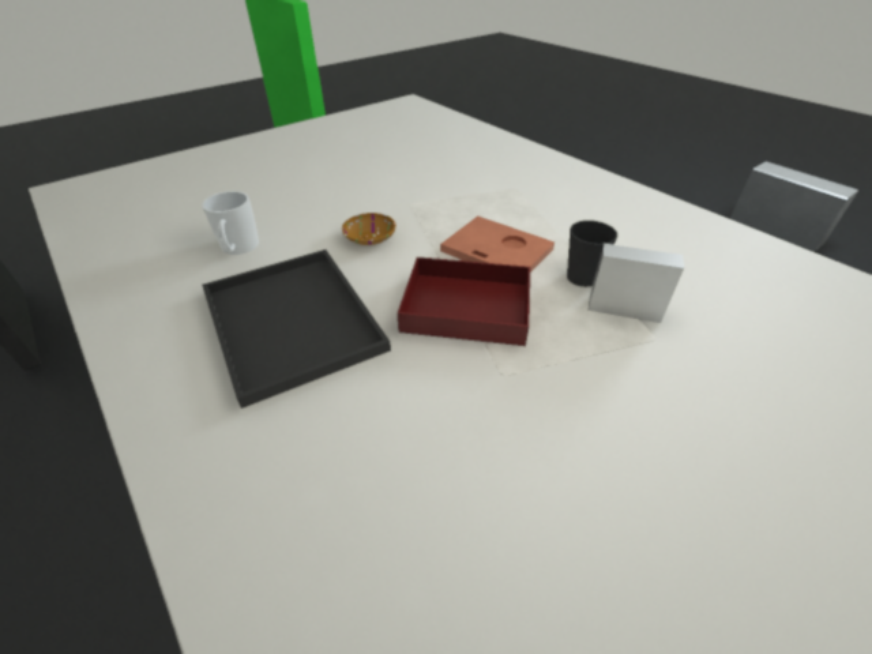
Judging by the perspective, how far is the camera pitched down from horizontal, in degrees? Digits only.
42
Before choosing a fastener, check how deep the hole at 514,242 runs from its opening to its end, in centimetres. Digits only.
1.0
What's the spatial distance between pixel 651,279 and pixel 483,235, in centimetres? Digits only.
34.2
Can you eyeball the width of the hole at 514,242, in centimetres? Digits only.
4.9
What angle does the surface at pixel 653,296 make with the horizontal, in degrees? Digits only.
90
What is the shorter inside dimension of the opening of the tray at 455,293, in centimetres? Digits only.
15.1
